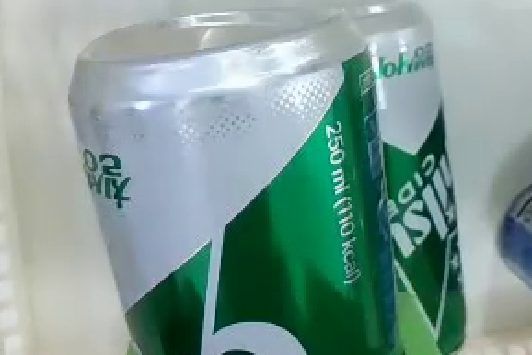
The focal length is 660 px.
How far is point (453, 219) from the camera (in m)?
0.235
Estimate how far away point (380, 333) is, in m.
0.110
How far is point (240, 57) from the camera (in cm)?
9.3
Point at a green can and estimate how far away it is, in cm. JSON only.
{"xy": [262, 298], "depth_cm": 9.9}
